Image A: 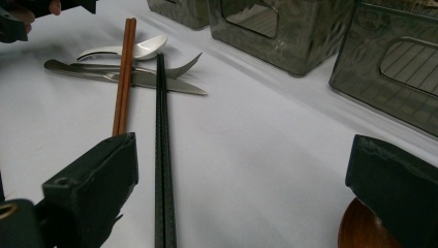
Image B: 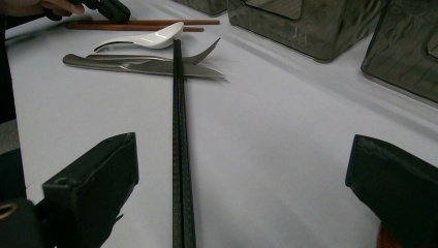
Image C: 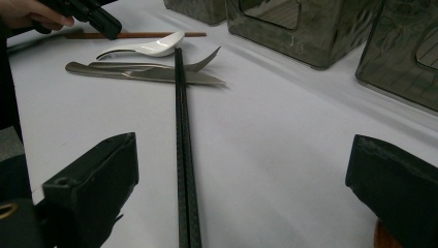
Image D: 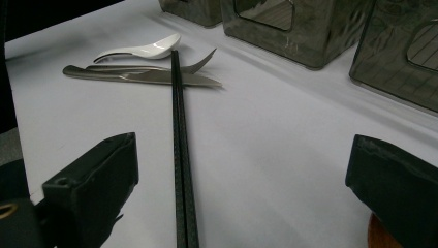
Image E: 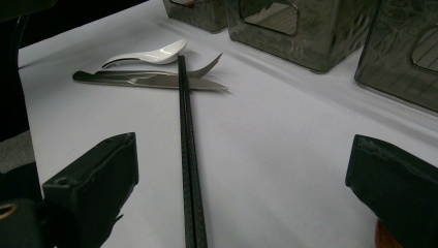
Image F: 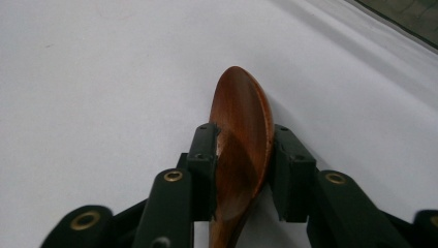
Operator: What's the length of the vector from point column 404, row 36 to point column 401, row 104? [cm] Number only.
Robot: 4.3
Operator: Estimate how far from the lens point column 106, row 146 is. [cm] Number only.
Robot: 12.5
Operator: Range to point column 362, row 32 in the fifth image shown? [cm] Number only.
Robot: 22.9
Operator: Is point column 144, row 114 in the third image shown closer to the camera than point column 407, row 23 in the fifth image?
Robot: No
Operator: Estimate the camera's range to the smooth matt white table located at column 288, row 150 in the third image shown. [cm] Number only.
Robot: 16.5
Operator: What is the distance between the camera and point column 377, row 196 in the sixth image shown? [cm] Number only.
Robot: 10.1
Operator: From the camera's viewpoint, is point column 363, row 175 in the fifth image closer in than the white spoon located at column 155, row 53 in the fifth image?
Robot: Yes
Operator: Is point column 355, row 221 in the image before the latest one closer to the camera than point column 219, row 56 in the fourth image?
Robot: Yes
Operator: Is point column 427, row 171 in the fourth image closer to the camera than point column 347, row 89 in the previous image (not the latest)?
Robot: Yes
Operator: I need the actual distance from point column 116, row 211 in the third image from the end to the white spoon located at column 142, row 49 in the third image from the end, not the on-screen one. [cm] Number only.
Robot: 26.1
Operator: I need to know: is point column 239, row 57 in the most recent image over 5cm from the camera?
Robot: Yes
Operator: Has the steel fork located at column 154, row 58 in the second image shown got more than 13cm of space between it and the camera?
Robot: Yes
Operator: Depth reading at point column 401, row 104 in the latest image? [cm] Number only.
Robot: 11.4
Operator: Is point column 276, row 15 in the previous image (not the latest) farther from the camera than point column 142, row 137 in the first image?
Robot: Yes
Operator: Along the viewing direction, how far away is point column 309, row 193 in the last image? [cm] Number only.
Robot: 6.8
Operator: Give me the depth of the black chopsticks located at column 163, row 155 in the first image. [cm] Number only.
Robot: 17.7
